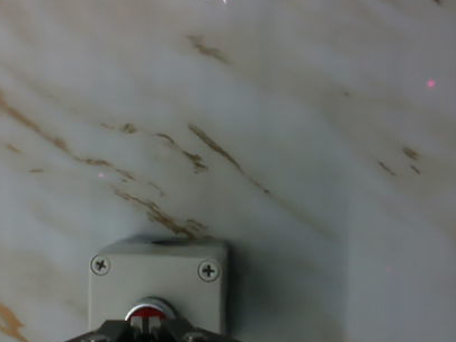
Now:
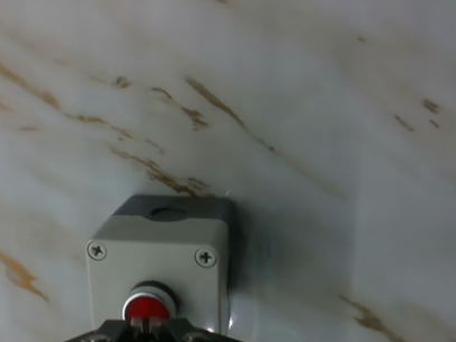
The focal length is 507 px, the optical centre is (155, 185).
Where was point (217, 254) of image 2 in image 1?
[220, 268]
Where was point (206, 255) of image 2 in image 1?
[209, 269]
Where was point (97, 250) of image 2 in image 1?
[100, 265]
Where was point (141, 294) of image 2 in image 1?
[143, 305]
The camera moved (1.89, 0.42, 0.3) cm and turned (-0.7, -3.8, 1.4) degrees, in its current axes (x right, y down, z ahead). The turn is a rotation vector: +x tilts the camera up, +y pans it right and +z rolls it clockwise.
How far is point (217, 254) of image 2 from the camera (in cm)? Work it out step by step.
Same point in image 1: (220, 268)
Lens distortion: small
Without the rotation = (220, 268) rotated by (0.7, 3.8, -1.4) degrees = (256, 260)
Parallax in x = 256 - 217 = 39 px
Pixels from centre = 256 - 155 = 101 px
Depth = (focal length * move right - pixels from centre * move ahead) / parallax = (507 * 1.89 - 101 * 0.3) / 39 = (958.23 - 30.3) / 39 = 927.93 / 39 = 23.8 cm
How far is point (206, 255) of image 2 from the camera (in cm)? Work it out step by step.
Same point in image 1: (209, 269)
Lens distortion: small
Without the rotation = (209, 269) rotated by (0.7, 3.8, -1.4) degrees = (245, 262)
Parallax in x = 245 - 206 = 39 px
Pixels from centre = 245 - 155 = 90 px
Depth = (focal length * move right - pixels from centre * move ahead) / parallax = (507 * 1.89 - 90 * 0.3) / 39 = (958.23 - 27) / 39 = 931.23 / 39 = 23.9 cm
